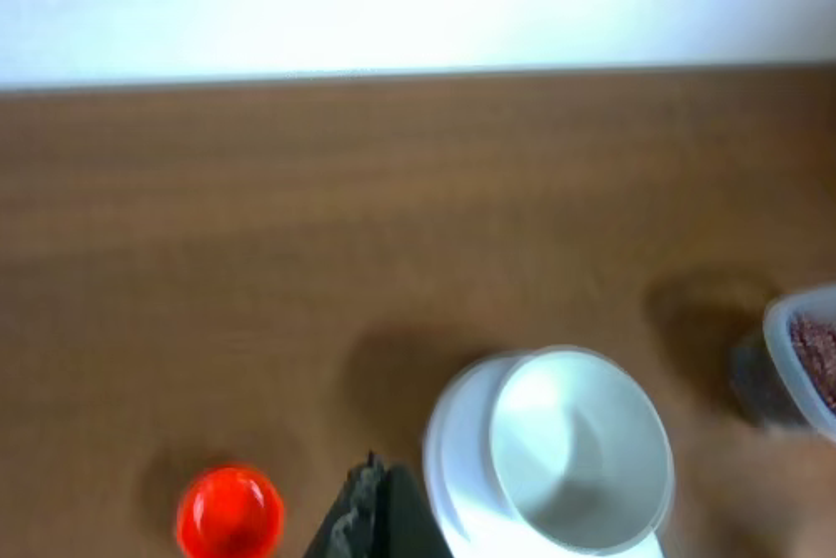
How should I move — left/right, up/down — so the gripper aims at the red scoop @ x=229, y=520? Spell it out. Ten centimetres to the left, nineteen centimetres down.
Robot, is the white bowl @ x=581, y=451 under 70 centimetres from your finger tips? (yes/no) Yes.
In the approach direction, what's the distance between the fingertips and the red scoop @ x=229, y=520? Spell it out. Seventeen centimetres.
